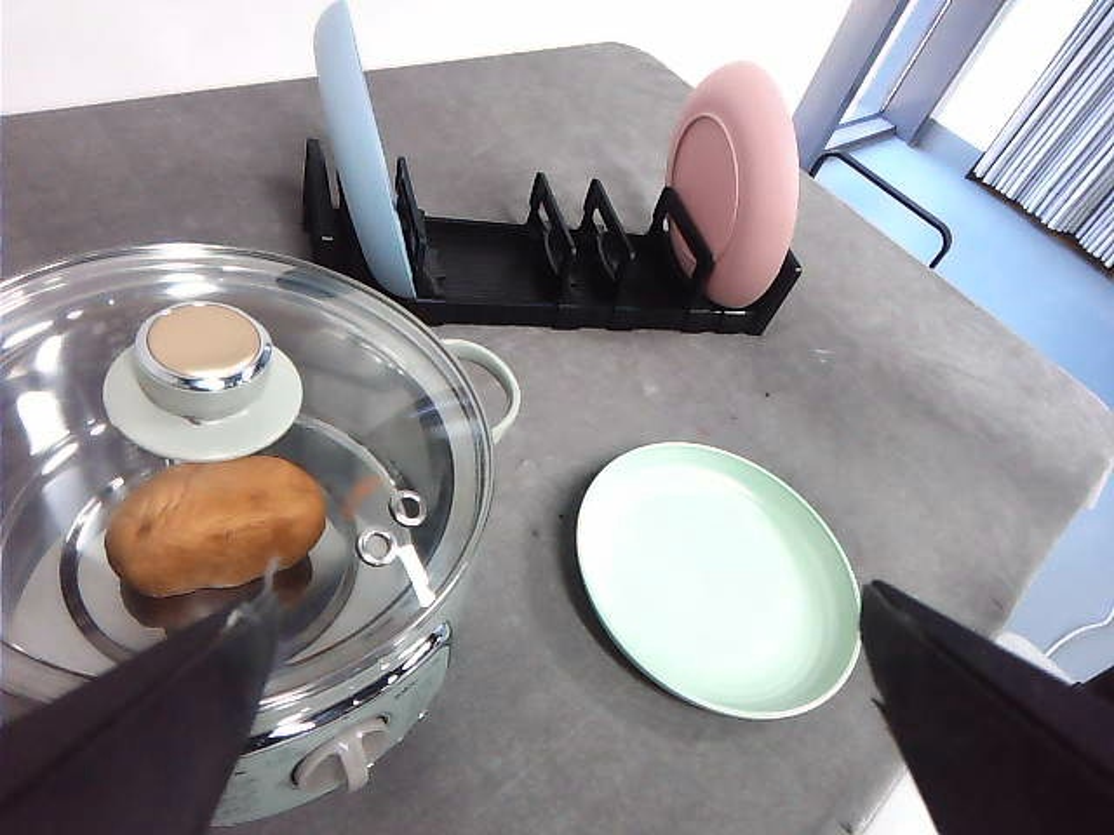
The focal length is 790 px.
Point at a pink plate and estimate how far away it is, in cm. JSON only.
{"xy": [733, 155], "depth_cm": 60.9}
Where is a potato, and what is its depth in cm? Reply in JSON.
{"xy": [206, 526], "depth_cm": 35.4}
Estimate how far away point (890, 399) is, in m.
0.746
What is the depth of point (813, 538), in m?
0.572
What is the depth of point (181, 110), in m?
0.712
